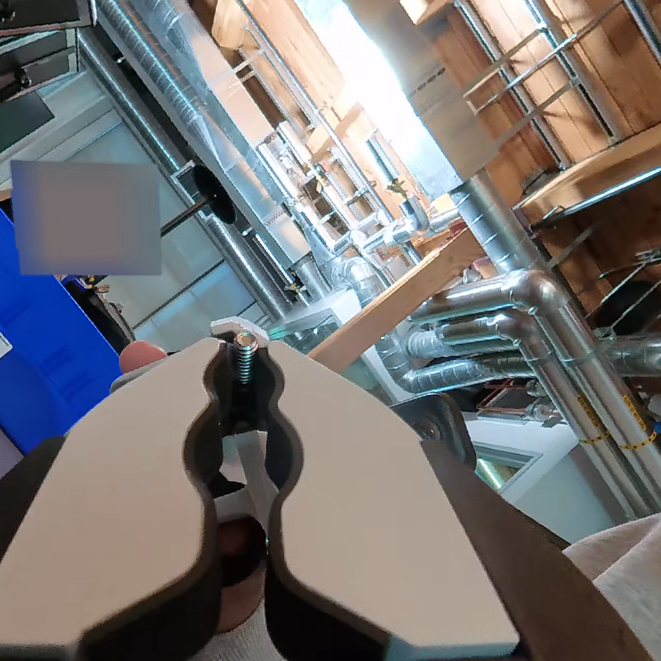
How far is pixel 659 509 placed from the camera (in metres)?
3.045

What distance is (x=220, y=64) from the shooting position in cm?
491.4

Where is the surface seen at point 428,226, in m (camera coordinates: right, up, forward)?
(0.539, 0.580, 3.508)

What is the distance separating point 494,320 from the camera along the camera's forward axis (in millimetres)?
3120

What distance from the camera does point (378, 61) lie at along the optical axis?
9.148 feet

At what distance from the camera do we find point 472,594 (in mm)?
69

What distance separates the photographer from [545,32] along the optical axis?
10.432 ft

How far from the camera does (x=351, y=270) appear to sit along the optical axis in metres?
4.517

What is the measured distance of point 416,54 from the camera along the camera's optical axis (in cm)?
285.6

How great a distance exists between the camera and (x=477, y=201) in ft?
9.860
